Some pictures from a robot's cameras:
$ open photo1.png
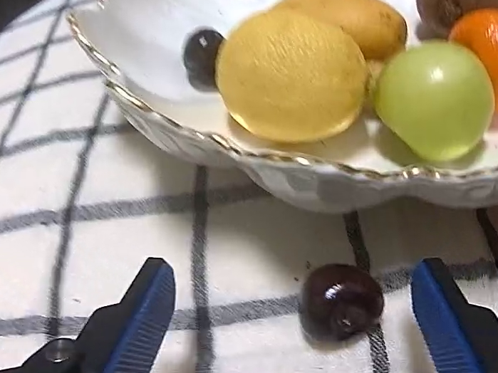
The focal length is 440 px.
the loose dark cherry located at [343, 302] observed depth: 13.0 centimetres
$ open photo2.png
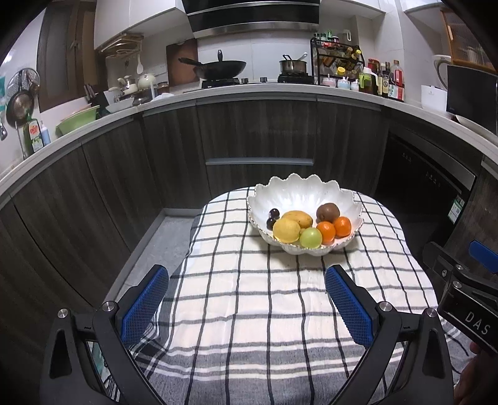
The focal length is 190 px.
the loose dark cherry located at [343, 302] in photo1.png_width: 2.7 centimetres
